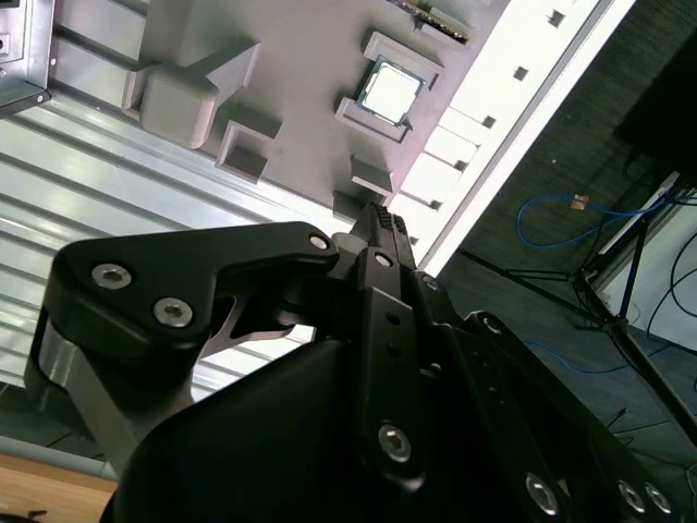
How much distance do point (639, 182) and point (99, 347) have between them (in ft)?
4.985

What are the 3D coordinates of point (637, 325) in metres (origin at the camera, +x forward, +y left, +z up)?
(1.379, -0.938, -0.214)

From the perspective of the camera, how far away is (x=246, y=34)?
0.980ft

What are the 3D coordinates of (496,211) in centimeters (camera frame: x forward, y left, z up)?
(133.1, -45.9, 14.6)

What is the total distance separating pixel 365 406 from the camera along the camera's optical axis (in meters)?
0.069

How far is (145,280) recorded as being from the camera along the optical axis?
0.077 metres

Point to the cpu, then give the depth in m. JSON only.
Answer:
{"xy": [389, 89], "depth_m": 0.305}

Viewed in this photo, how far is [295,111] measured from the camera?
1.071 ft

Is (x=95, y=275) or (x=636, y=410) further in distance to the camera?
(x=636, y=410)

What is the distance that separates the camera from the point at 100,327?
0.070 m

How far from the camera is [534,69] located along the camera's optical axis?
12.42 inches

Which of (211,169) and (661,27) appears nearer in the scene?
(211,169)

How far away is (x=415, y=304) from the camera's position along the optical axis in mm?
119

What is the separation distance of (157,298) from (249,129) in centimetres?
24.2

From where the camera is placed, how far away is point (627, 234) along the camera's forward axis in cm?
114.9

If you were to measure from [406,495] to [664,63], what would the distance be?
1406 mm

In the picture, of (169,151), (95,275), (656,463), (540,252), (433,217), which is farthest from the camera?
(656,463)

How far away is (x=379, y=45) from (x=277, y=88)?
81 mm
